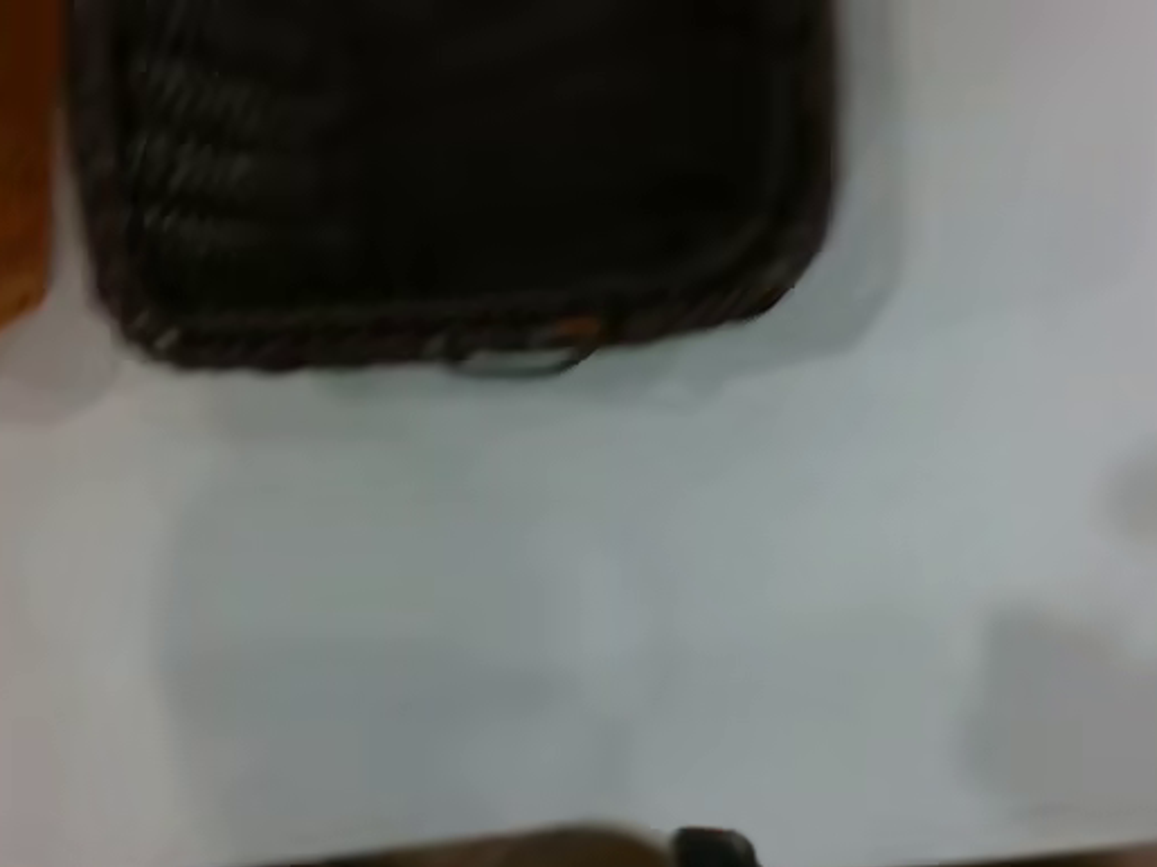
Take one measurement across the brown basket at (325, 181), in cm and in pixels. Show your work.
Real size ≈ 21.4 cm
Edge pixels: (82, 185), (831, 185)
Size in pixels = 831 - 82 = 749 px
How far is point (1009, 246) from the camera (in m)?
0.38
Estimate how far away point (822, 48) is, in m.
0.34
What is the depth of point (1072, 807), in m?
0.39
